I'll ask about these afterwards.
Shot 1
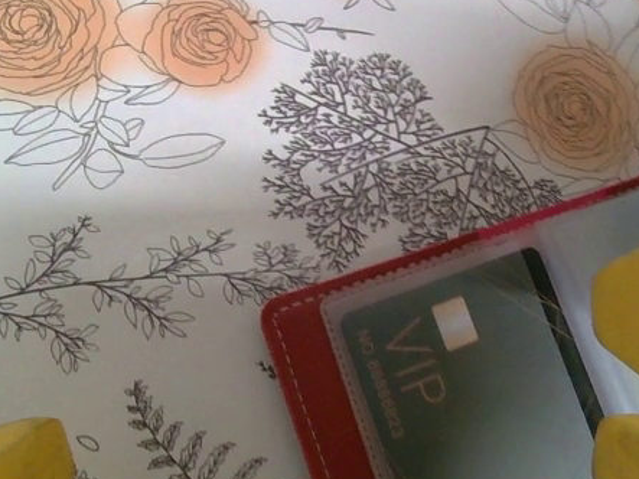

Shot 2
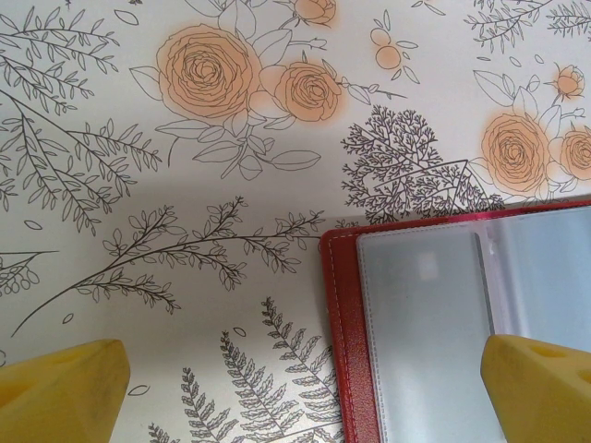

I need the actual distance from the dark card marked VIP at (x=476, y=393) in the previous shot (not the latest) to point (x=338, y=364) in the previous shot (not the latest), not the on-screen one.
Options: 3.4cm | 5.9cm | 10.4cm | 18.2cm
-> 3.4cm
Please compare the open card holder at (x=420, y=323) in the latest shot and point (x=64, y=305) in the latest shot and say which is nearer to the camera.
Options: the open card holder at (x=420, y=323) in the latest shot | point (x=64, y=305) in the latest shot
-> point (x=64, y=305) in the latest shot
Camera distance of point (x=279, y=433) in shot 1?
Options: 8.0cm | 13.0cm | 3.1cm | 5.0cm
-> 13.0cm
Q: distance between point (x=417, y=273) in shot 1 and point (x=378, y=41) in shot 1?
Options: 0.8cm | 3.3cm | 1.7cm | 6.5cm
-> 6.5cm
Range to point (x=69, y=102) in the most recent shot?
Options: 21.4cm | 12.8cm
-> 12.8cm
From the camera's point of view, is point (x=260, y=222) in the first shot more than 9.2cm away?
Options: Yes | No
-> Yes
